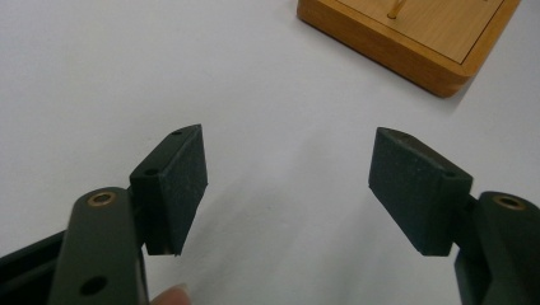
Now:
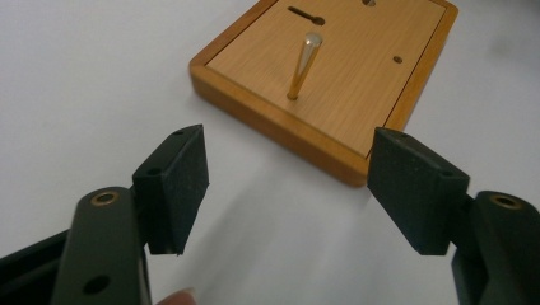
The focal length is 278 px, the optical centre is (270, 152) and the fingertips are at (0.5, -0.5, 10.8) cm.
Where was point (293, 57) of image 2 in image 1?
out of view
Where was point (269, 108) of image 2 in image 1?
[373, 22]
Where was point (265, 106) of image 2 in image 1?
[369, 21]
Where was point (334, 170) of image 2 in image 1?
[427, 78]
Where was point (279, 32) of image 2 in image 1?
out of view
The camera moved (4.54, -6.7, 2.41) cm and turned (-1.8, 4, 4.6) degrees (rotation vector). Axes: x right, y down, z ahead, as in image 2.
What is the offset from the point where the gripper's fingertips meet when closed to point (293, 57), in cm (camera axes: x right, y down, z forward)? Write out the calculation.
Same point in image 1: out of view, so can't triangulate
Depth ≈ 16.7 cm
Right of the camera = (x - centre x) * depth / focal length = (293 - 270) * 16.7 / 278 = 1.4 cm
Down from the camera = (y - centre y) * depth / focal length = (57 - 152) * 16.7 / 278 = -5.7 cm
From the fingertips = (right, down, depth) - fingertips = (1.4, -5.7, 16.7) - (0.5, -0.5, 10.8) = (0.9, -5.2, 5.9) cm
Between the fingers? no
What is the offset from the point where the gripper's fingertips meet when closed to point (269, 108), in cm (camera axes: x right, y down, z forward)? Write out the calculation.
Same point in image 1: (373, 22)
Lens distortion: small
With the camera's turn undone = (373, 22) rotated by (1.8, -4, -4.6) degrees = (342, 7)
Disparity in y = 7 - 108 = -101 px
Pixels from centre = 7 - 152 = -145 px
Depth = (focal length * move down - pixels from centre * move ahead) / disparity = (278 * (-6.7) - (-145) * 2.41) / (-101) = (-1862.6 - (-349.45)) / (-101) = -1513.15 / (-101) = 15.0 cm
Right of the camera = (x - centre x) * depth / focal length = (269 - 270) * 15.0 / 278 = -0.1 cm
Down from the camera = (y - centre y) * depth / focal length = (108 - 152) * 15.0 / 278 = -2.4 cm
From the fingertips = (right, down, depth) - fingertips = (-0.1, -2.4, 15.0) - (0.5, -0.5, 10.8) = (-0.6, -1.9, 4.2) cm
Between the fingers? no
